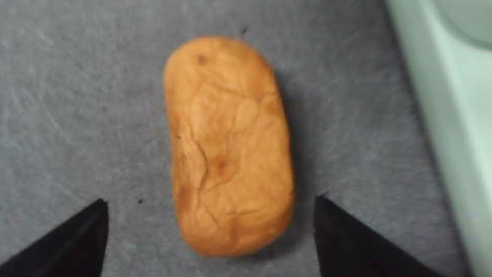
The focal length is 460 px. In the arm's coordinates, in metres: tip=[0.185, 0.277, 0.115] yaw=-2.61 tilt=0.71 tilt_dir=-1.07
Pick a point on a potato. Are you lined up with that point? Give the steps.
Potato: pixel (229, 149)
Where the gripper would land if it went straight down: (208, 227)
Error right in the picture: about 0.008 m
Error up in the picture: about 0.028 m
Picture right, in the arm's axes = (cos(yaw), sin(yaw)) = (cos(-2.61), sin(-2.61)) = (-0.862, -0.507)
Picture up, in the arm's axes = (-sin(yaw), cos(yaw)) = (0.507, -0.862)
Move = error right * picture right + error up * picture up = 0.008 * (-0.862, -0.507) + 0.028 * (0.507, -0.862) = (0.007, -0.028) m
Goal = tip + move = (0.185, 0.277) + (0.007, -0.028) = (0.192, 0.249) m
Distance to move = sqrt(0.007^2 + (-0.028)^2) = 0.029 m
Lined up (within 0.02 m)? 0.029 >= 0.02, so no
